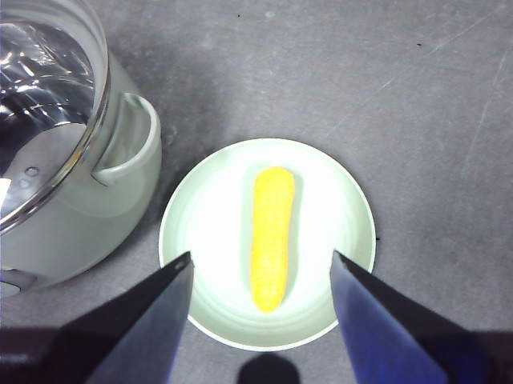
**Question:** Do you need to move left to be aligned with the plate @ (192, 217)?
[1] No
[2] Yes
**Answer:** 2

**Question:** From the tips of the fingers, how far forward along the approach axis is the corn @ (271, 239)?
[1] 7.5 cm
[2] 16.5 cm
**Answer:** 2

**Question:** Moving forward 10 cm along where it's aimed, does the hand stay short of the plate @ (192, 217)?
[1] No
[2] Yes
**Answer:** 2

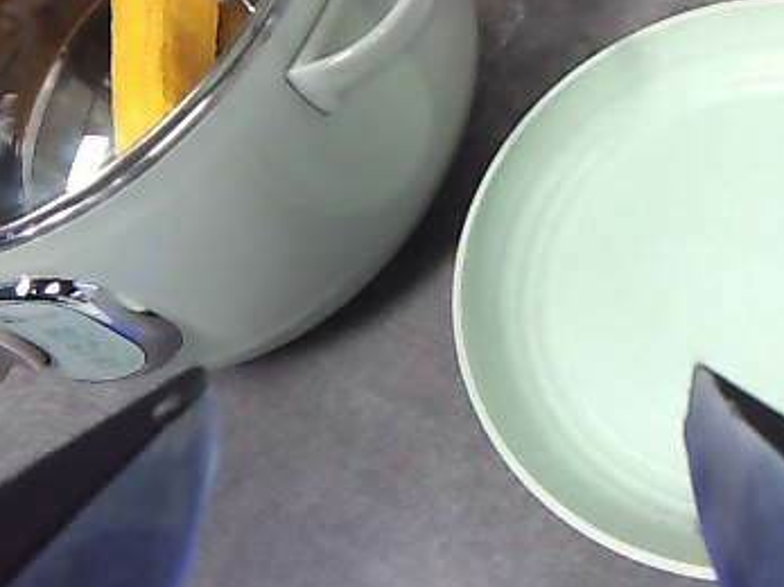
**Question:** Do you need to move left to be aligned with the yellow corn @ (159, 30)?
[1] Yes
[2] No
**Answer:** 1

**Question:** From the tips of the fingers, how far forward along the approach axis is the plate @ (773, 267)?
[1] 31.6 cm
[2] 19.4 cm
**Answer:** 2

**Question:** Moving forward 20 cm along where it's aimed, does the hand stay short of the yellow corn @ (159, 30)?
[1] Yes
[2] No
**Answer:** 1

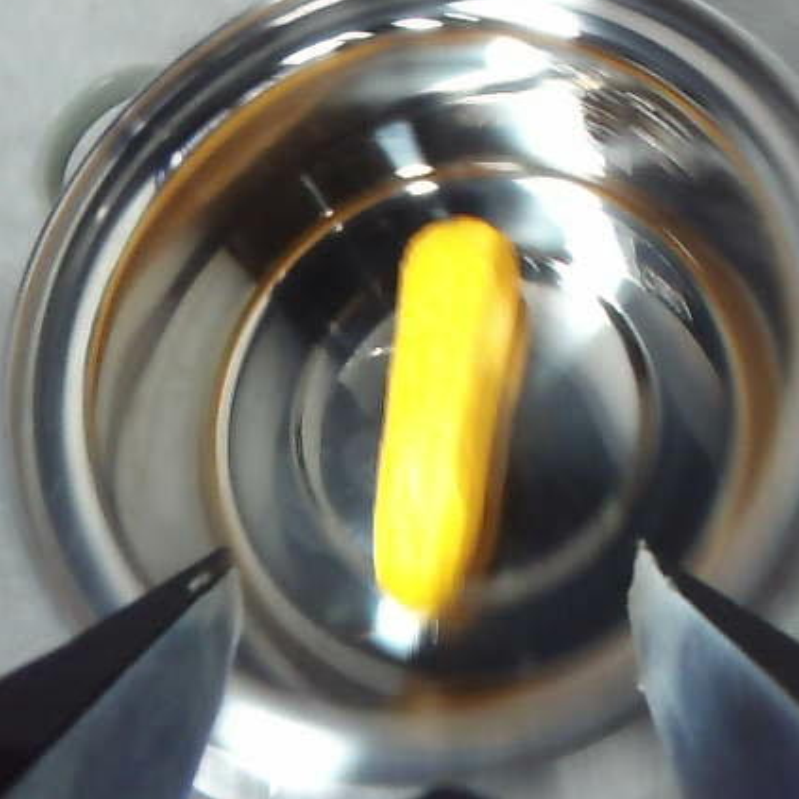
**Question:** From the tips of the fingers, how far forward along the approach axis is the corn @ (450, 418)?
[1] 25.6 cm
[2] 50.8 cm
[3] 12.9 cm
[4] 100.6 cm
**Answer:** 3

